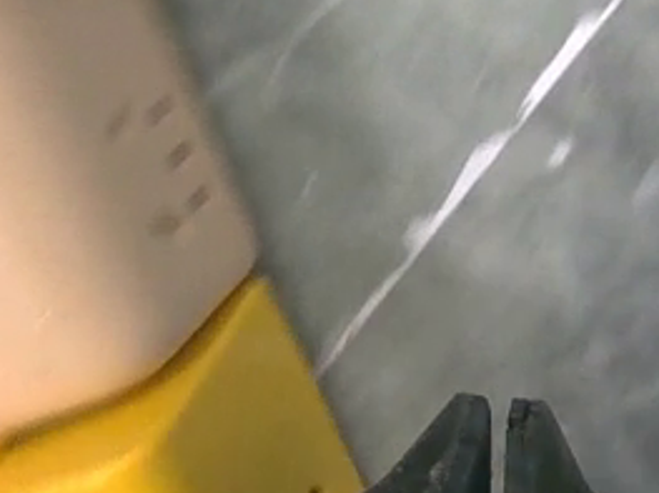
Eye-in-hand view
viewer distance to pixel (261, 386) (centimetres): 15
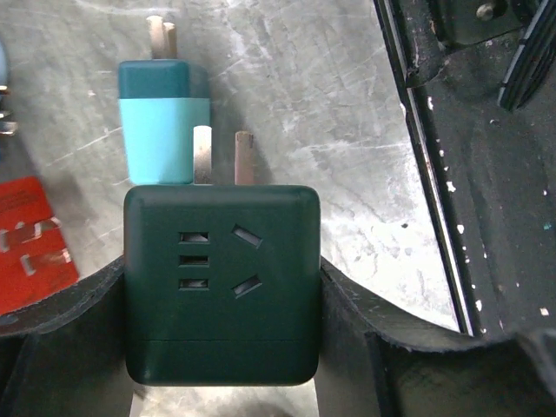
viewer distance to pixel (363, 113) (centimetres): 17
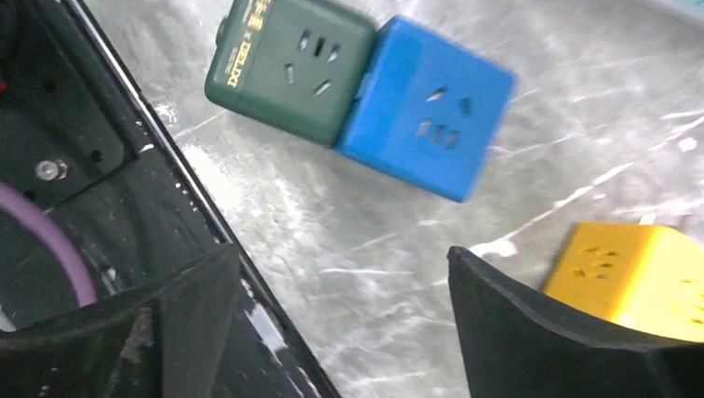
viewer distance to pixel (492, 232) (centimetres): 23
